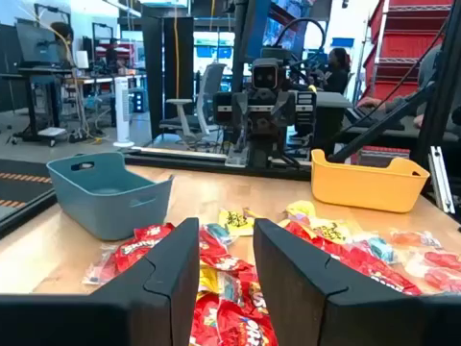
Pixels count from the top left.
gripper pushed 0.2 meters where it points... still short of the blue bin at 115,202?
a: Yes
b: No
a
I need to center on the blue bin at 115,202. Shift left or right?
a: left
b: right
a
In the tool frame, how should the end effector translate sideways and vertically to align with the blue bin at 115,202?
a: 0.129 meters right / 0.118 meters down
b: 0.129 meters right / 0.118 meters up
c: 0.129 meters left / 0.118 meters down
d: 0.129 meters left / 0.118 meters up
c
